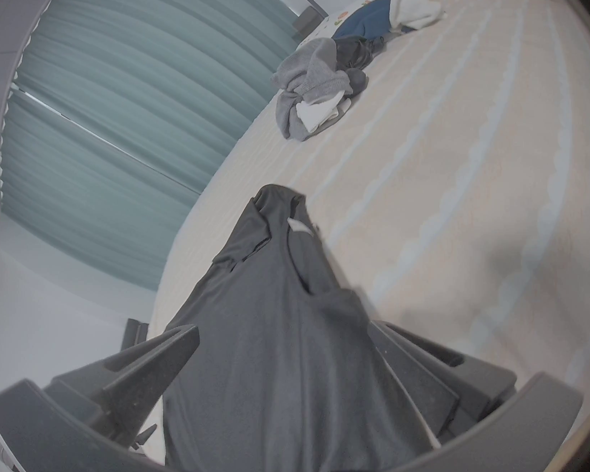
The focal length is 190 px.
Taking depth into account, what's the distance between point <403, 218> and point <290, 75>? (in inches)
14.1 inches
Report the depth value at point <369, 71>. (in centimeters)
30.8 centimeters
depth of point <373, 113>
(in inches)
9.5 inches
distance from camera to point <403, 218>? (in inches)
6.1 inches
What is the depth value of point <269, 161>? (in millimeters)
451 millimeters
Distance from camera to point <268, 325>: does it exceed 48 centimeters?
no
